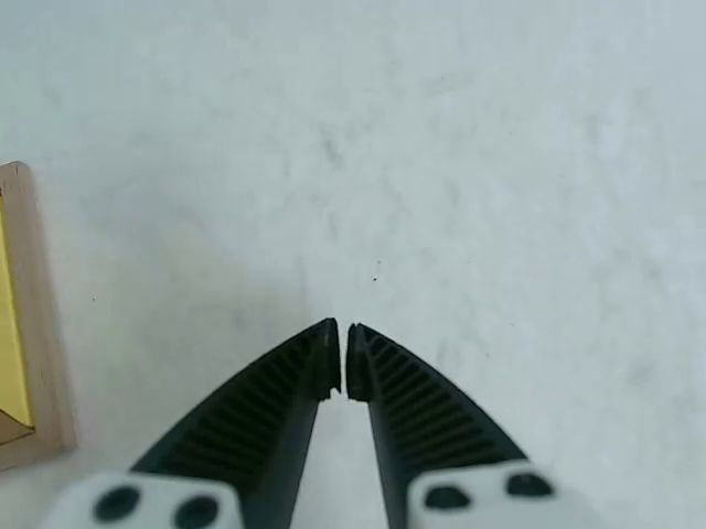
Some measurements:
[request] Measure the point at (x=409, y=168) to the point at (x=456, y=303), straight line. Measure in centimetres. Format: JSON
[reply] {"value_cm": 5.6}
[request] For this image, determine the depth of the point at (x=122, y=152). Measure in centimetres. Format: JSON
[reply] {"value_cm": 21.5}
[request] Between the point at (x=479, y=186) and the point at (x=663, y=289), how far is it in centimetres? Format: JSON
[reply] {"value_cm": 7.2}
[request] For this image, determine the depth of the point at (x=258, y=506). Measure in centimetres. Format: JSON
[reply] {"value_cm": 8.0}
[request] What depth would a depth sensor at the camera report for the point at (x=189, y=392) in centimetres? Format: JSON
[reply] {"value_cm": 18.6}
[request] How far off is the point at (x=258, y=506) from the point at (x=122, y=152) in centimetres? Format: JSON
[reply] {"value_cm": 18.3}
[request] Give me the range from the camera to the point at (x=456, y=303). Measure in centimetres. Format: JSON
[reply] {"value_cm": 17.9}
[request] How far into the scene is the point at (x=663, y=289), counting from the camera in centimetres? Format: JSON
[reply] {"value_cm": 16.9}
